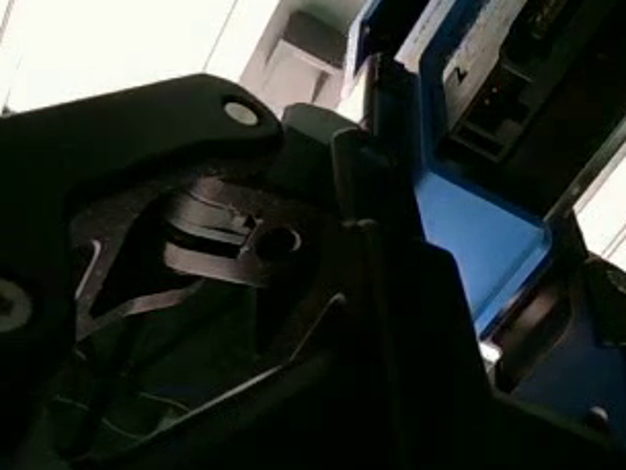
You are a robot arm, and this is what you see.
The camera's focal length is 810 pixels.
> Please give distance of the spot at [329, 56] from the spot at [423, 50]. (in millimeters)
302mm
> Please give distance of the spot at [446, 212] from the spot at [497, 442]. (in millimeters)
55mm
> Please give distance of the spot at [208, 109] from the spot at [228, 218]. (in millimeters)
15mm
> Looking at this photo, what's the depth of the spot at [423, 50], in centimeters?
15.9cm
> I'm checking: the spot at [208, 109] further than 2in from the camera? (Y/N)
Y
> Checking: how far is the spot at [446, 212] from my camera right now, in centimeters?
12.8cm
